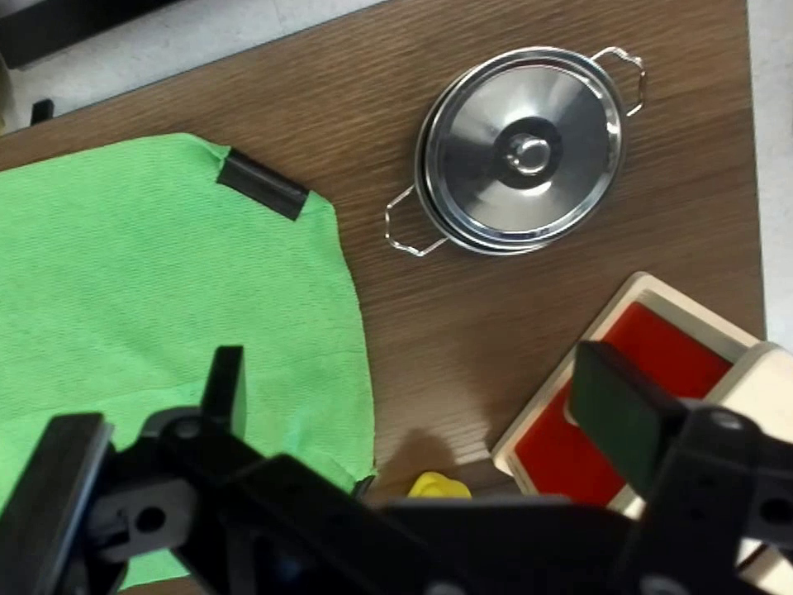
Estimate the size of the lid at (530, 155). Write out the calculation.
True size ~ 9.7 cm
Edges: (463, 76), (583, 217)
Size in pixels = sqrt((583 - 463)**2 + (217 - 76)**2) = 185 px
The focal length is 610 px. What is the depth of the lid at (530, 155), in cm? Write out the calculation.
Distance = focal length * true size / size in pixels = 610 * 9.7 / 185 = 32.0 cm
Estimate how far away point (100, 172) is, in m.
0.34
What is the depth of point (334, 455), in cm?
39.1
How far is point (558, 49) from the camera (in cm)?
29.6
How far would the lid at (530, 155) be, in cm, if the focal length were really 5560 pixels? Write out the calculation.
Distance = focal length * true size / size in pixels = 5560 * 9.7 / 185 = 291.5 cm
